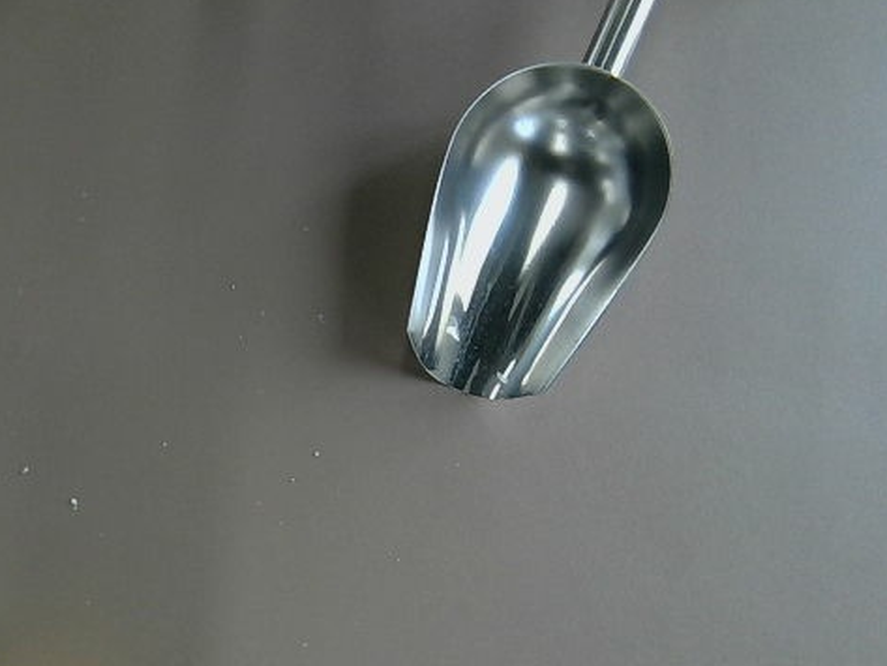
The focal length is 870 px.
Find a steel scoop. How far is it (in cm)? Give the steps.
Pixel: (554, 175)
Opposite edges: (454, 131), (667, 185)
Size in pixels = sqrt((667 - 454)^2 + (185 - 131)^2) = 220 px
Actual size ≈ 9.4 cm
Depth = focal length * actual size / size in pixels = 870 * 9.4 / 220 = 37.2 cm
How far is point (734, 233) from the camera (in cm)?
41.7
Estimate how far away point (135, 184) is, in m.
0.413
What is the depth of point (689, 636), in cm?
40.4
